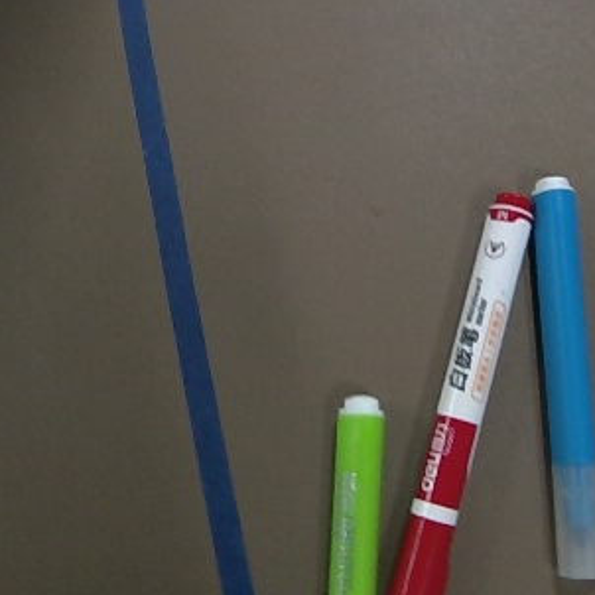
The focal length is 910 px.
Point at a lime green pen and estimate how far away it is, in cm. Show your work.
Pixel: (359, 428)
Endpoints: (329, 549), (376, 551)
Span in pixels = √((376 - 329)² + (551 - 549)²) = 47 px
Actual span ≈ 1.5 cm
Distance = focal length · actual span / span in pixels = 910 · 1.5 / 47 = 29.0 cm
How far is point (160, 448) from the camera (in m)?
0.310
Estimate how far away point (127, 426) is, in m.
0.313
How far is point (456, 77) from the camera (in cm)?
34.0
